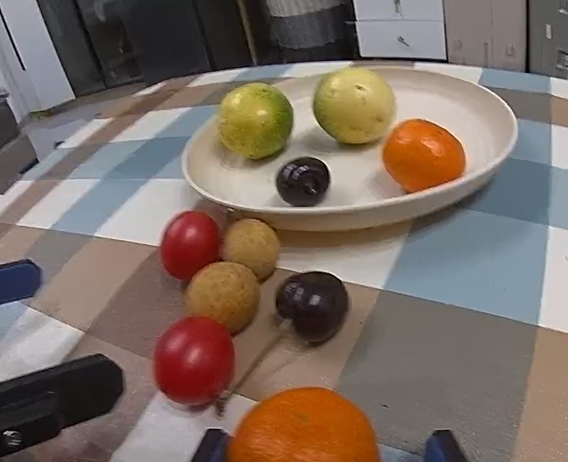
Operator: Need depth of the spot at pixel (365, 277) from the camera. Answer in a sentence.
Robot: The distance between the lens and the spot at pixel (365, 277) is 205 mm.
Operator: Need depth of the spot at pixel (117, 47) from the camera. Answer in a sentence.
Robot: The distance between the lens and the spot at pixel (117, 47) is 2603 mm.
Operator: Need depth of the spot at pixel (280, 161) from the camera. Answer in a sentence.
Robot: The distance between the lens and the spot at pixel (280, 161) is 311 mm.
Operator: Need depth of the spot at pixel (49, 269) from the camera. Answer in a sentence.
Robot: The distance between the lens and the spot at pixel (49, 269) is 293 mm.
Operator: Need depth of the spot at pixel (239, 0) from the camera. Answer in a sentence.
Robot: The distance between the lens and the spot at pixel (239, 0) is 2113 mm.
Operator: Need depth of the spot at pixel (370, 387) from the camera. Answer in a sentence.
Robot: The distance between the lens and the spot at pixel (370, 387) is 157 mm.
